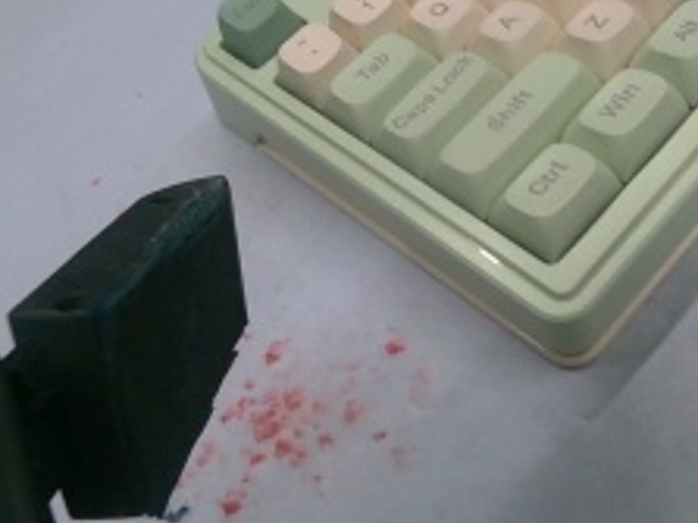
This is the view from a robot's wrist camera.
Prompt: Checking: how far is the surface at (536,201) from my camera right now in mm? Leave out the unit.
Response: 129

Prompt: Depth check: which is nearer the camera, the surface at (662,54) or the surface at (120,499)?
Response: surface at (120,499)

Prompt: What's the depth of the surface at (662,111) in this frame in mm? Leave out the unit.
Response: 131

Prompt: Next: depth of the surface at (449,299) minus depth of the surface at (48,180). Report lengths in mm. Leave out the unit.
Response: -92

